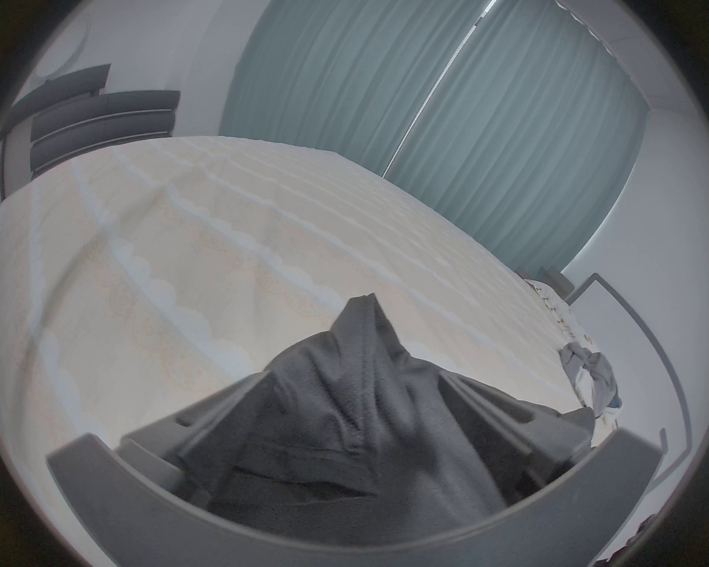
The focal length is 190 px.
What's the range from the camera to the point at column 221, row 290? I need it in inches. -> I'd say 4.1 in.
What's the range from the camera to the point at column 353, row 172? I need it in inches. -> I'd say 26.3 in.
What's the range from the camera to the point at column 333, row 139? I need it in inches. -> I'd say 46.2 in.
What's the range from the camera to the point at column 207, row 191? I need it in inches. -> I'd say 6.8 in.
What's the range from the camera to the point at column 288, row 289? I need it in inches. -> I'd say 5.1 in.
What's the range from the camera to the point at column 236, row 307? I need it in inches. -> I'd say 4.0 in.
